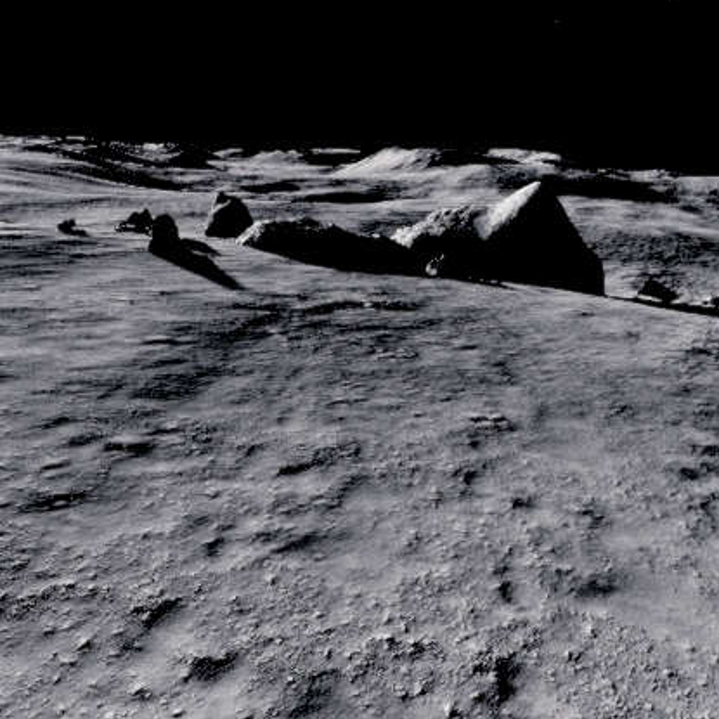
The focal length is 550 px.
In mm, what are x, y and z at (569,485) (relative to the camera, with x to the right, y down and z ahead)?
(3829, 2248, 10798)

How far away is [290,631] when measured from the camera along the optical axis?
711cm

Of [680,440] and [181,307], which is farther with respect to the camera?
[181,307]

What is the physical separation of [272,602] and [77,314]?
521 inches

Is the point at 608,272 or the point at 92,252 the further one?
the point at 608,272

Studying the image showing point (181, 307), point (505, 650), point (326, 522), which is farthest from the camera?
point (181, 307)

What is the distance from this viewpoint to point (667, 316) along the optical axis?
25.7m

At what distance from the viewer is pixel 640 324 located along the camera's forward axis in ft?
73.3

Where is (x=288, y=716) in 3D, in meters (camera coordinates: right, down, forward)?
(-0.75, 3.58, 6.12)

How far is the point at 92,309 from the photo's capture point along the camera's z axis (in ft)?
58.0

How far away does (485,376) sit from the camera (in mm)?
15573

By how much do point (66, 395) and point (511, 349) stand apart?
1276cm

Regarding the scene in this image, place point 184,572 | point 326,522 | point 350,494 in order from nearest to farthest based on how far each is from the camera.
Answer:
point 184,572, point 326,522, point 350,494

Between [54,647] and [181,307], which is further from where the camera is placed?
[181,307]

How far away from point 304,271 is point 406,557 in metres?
18.7

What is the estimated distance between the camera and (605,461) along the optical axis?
464 inches

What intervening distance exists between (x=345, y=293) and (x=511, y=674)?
55.5 ft

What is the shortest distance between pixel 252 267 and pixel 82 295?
804 centimetres

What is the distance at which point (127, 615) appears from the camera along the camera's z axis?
7.06 m

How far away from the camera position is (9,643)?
21.4 ft

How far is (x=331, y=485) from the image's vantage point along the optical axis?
1006 centimetres

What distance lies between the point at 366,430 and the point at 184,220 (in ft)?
211

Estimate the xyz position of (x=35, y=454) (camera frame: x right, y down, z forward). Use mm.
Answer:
(-5913, 1683, 10081)
